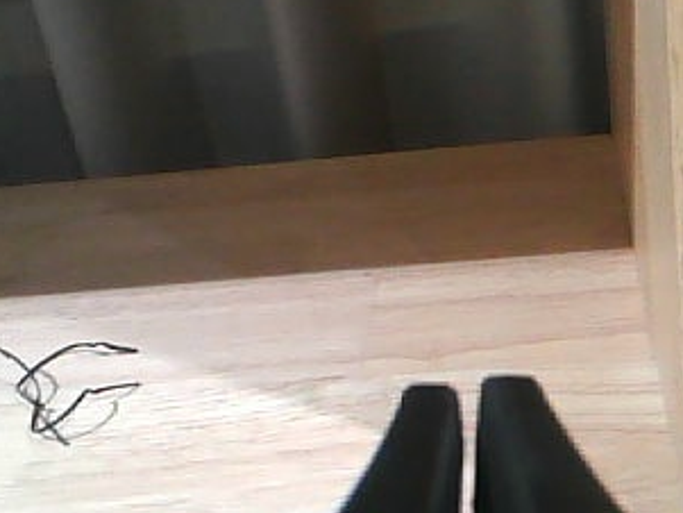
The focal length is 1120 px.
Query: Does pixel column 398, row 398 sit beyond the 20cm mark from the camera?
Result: Yes
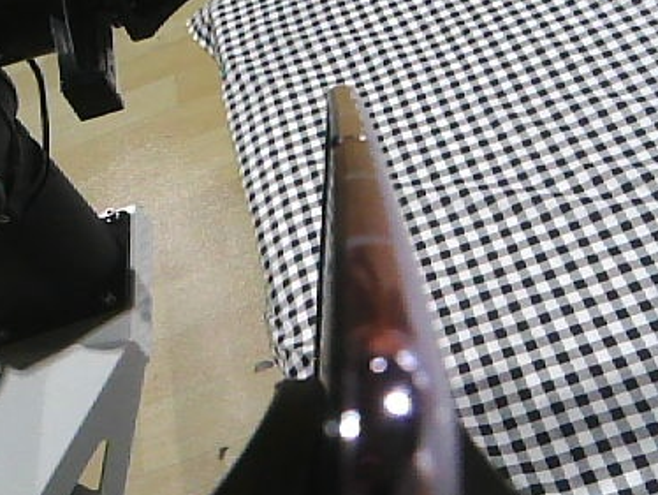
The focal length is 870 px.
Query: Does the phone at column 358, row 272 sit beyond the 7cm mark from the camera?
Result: Yes
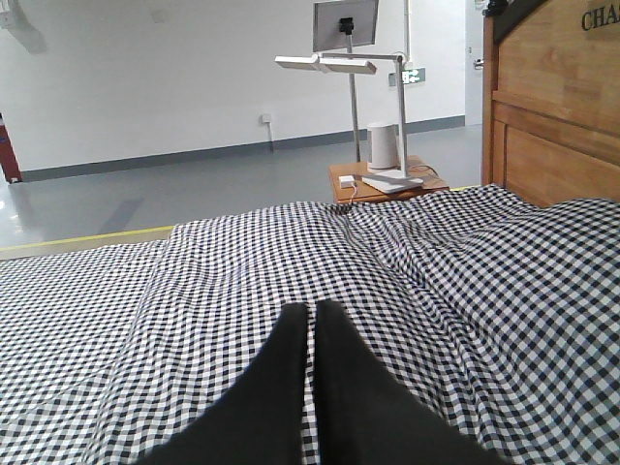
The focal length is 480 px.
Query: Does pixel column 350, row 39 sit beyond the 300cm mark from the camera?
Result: No
